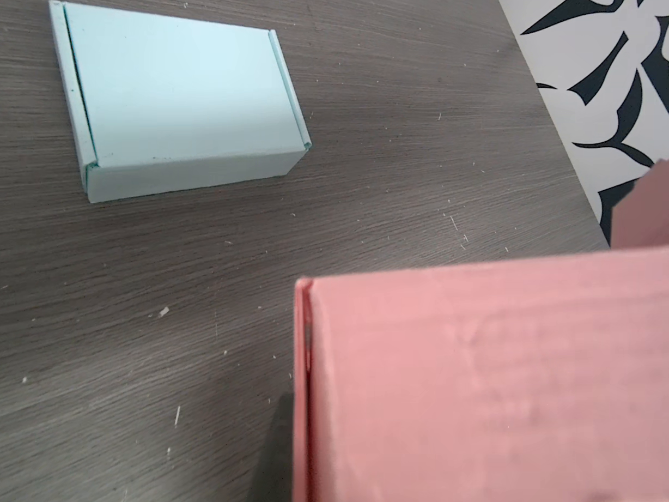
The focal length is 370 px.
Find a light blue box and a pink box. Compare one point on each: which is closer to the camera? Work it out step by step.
Light blue box: pixel (182, 96), depth: about 23.9 cm
Pink box: pixel (527, 392), depth: about 5.9 cm
Comparison: 5.9 < 23.9
Closer: pink box
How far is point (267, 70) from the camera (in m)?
0.287
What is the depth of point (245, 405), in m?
0.239
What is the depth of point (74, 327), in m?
0.206
